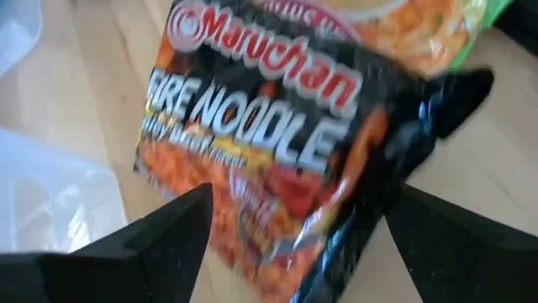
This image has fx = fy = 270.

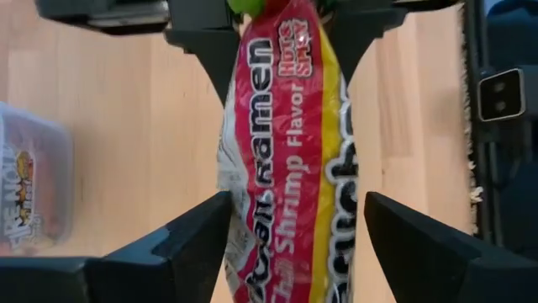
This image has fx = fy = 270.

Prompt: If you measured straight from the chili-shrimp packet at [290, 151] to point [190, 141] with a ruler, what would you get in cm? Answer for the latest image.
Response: 20.7 centimeters

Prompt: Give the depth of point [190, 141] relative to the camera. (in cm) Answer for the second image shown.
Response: 27.8 centimeters

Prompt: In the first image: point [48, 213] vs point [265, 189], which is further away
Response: Point [48, 213]

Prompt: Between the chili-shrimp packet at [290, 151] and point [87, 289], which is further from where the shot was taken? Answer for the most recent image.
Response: The chili-shrimp packet at [290, 151]

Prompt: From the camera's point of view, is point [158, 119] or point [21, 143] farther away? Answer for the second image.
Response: Point [158, 119]

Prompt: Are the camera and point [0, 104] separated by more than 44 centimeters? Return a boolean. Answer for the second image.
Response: False

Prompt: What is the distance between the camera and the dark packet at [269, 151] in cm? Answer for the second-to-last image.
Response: 10.6 centimeters

